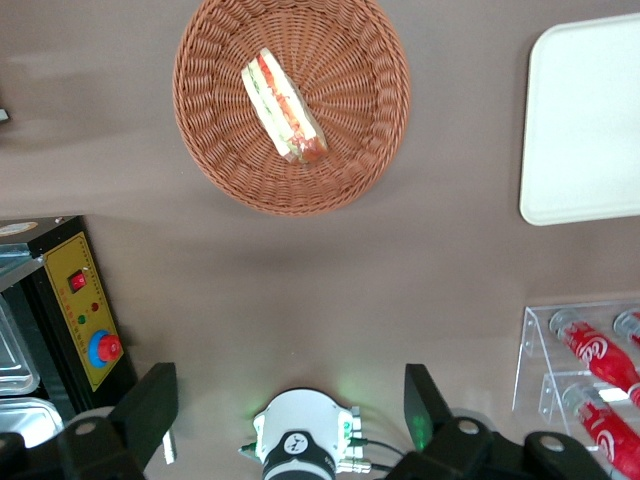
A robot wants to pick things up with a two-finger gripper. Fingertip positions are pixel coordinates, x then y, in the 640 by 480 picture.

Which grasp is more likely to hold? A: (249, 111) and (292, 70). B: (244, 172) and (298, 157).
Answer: A

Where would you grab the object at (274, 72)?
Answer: [[260, 131], [306, 100]]

